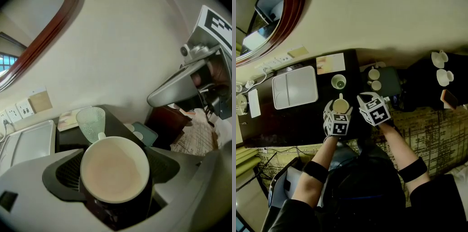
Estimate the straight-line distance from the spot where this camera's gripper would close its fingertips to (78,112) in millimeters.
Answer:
143

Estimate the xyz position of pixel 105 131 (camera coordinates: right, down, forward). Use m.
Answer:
(-0.040, 0.058, 0.254)

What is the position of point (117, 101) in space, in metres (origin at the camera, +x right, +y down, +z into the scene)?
(0.012, -0.110, 0.499)

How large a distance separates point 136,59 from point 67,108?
0.56 metres

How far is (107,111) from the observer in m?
0.37

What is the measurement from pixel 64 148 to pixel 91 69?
367mm

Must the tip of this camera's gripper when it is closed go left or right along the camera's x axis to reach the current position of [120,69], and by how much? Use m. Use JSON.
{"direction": "right", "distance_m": 0.027}

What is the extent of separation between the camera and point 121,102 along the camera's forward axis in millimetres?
527

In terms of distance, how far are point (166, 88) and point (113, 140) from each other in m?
0.11

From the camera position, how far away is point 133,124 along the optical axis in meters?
0.62

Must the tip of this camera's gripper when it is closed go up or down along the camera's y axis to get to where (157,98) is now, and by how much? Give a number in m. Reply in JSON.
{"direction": "up", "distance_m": 0.078}

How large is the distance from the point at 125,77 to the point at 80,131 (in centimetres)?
42.5

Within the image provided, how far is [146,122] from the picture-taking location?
3.336 feet

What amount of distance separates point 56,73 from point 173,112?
0.96 metres

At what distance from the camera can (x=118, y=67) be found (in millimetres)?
367

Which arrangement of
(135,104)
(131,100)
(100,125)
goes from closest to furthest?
1. (100,125)
2. (131,100)
3. (135,104)

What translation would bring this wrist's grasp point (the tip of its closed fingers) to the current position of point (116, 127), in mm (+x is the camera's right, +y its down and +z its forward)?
(-2, -4, 164)

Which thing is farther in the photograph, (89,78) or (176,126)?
(176,126)

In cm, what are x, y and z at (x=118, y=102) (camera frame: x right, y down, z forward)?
(1.9, -10.5, 50.7)

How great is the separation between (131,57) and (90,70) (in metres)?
0.29

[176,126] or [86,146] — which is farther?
[176,126]

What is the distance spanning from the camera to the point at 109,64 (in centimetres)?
32.6

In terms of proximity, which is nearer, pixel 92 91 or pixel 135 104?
pixel 92 91

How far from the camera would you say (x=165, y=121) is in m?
0.71

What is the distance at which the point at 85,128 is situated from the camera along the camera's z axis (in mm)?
166

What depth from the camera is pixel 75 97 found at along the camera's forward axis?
1.064 feet

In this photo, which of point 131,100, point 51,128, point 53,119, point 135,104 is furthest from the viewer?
point 135,104
